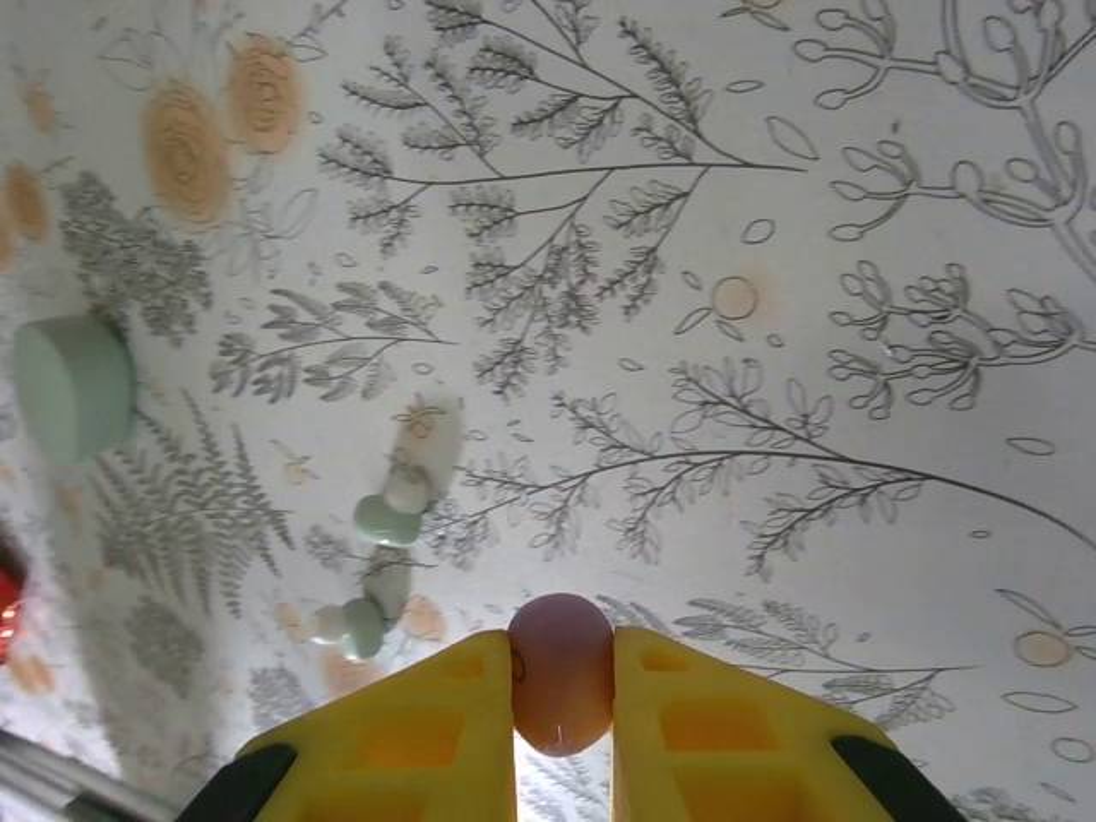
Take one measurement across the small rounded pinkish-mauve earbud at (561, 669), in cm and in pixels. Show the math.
Actual size ≈ 2.1 cm
Endpoints: (559, 593), (564, 755)
Size in the image = √((564 − 559)² + (755 − 593)²) = 162 px
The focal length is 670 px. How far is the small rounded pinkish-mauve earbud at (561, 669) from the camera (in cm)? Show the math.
Depth = focal length × actual size / size in the image = 670 × 2.1 / 162 = 8.7 cm
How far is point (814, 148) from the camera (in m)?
0.120
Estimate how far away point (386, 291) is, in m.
0.180
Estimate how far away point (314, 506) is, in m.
0.226
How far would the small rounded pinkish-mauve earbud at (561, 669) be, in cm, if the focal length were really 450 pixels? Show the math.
Depth = focal length × actual size / size in the image = 450 × 2.1 / 162 = 5.8 cm
